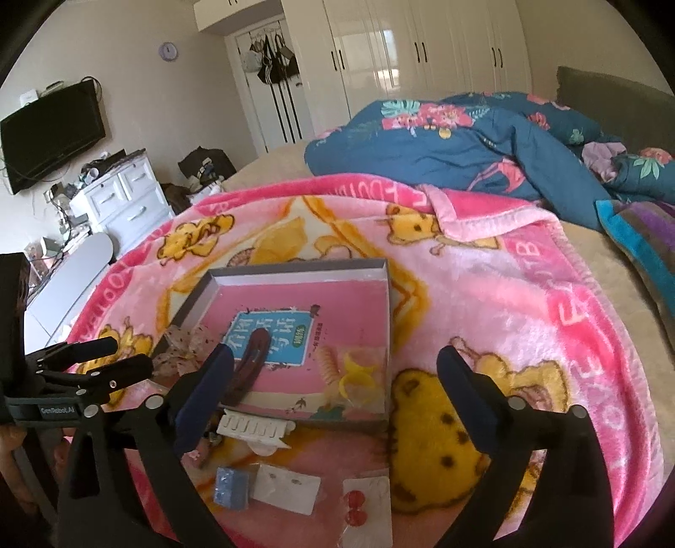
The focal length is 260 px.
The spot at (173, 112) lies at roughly 165.3 cm from the camera.
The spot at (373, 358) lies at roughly 26.5 cm from the camera.
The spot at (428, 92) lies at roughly 191.1 cm from the camera.
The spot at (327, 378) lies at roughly 25.5 cm from the camera.
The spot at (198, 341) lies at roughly 29.6 cm from the camera.
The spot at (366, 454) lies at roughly 19.5 cm from the camera.
